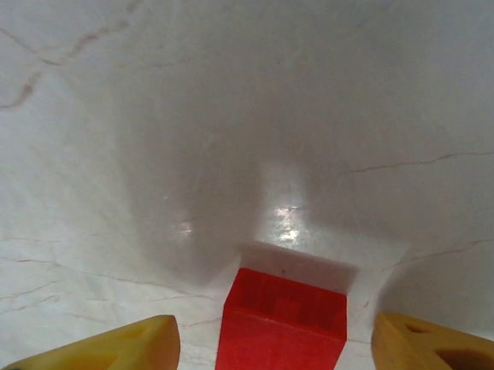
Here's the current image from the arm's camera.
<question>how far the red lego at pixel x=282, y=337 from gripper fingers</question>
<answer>0.3 in</answer>
